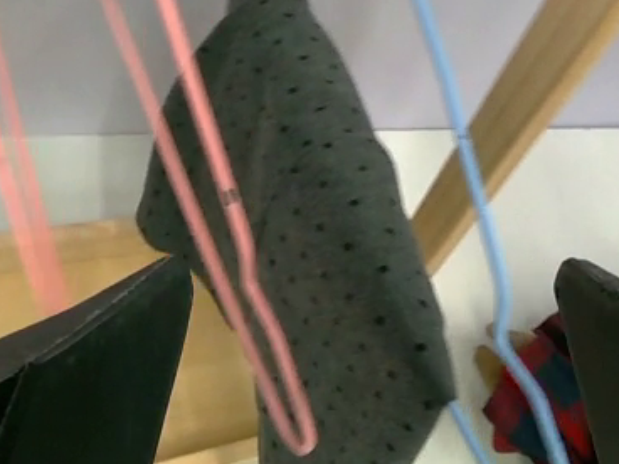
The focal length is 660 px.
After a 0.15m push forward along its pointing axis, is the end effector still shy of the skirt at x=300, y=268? No
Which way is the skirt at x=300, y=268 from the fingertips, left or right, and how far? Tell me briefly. The lateral offset of the skirt at x=300, y=268 from the gripper fingertips is 41mm left.
